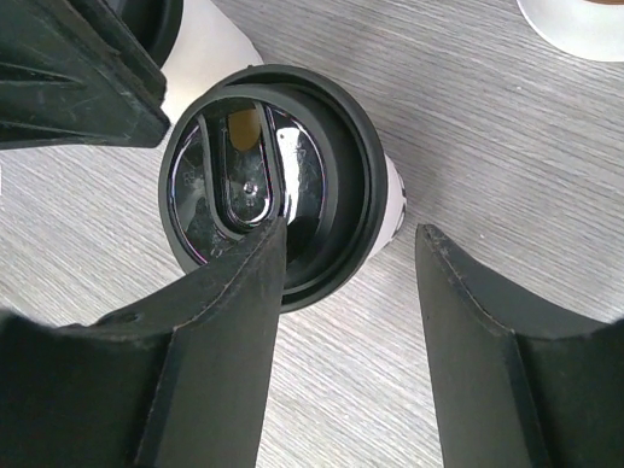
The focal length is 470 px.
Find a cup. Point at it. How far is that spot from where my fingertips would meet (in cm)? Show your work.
Where the fingertips would meet: at (347, 235), depth ≈ 14.9 cm
Cup: at (275, 142), depth ≈ 15.8 cm
Forward = object depth − fingertip depth = 15.8 − 14.9 = 0.9 cm
Right of the fingertips ≈ -2.4 cm
Down from the fingertips ≈ -3.0 cm
Distance = √(forward² + right² + down²) = √(0.9² + (-2.4)² + (-3.0)²) = 3.9 cm
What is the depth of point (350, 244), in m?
0.156
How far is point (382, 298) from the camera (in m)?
0.266
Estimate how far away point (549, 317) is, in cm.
7.4
